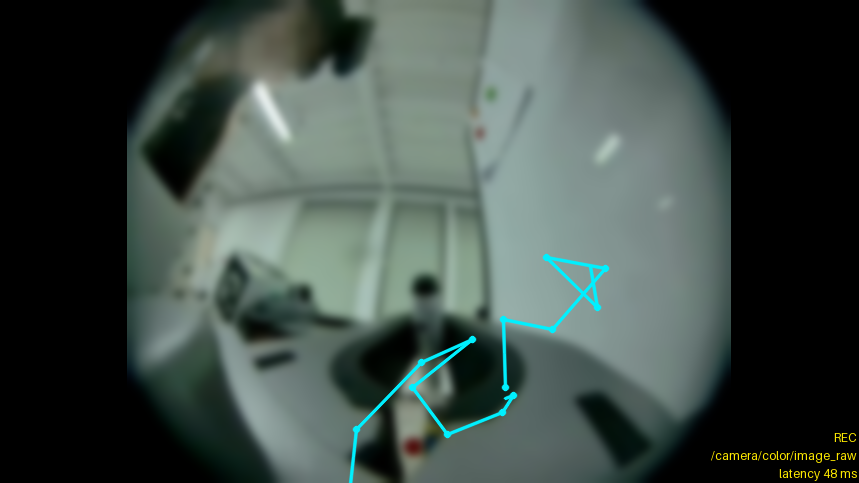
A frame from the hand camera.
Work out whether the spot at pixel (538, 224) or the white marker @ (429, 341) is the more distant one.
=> spot at pixel (538, 224)
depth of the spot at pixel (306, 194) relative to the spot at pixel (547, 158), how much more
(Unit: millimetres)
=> 1897
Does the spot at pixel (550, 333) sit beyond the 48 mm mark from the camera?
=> yes
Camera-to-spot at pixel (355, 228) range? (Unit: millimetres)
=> 2010
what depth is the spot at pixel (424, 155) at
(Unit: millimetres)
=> 1669
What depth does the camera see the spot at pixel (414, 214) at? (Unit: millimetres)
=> 2144
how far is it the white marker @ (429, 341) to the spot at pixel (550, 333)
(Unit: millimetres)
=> 115
